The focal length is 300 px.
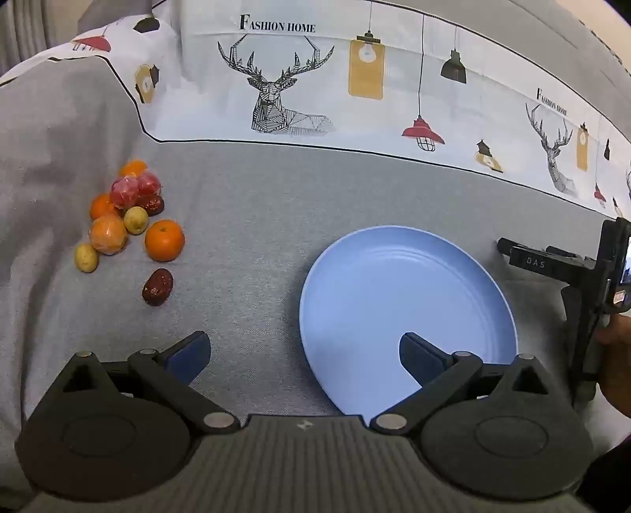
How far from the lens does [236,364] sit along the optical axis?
200 mm

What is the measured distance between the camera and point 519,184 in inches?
16.53

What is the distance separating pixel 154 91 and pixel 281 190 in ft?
0.86

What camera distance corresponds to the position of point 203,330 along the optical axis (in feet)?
0.69

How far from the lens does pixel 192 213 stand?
281 mm

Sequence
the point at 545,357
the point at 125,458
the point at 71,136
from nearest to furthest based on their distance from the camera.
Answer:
the point at 125,458 < the point at 71,136 < the point at 545,357

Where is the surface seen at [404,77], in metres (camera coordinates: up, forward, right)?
(0.319, 0.409, 0.166)

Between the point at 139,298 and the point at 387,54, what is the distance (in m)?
0.51

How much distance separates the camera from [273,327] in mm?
222

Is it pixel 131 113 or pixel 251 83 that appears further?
pixel 251 83

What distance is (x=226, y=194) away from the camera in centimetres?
30.5

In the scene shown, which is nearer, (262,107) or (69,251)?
(69,251)

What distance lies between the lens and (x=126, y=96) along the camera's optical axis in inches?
10.66

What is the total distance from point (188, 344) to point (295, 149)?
0.32m

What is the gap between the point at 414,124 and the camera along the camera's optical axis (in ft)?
1.40

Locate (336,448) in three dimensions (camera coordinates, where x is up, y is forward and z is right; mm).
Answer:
(-38, 51, 6)

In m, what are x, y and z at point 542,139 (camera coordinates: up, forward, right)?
(0.274, 0.447, 0.519)

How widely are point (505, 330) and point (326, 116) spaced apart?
38.3 cm

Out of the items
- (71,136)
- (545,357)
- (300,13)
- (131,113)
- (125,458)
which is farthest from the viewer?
(300,13)

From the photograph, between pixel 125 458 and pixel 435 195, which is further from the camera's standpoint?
pixel 435 195

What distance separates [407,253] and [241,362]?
0.18 m

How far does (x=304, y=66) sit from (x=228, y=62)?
0.416 ft

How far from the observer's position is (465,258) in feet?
0.87
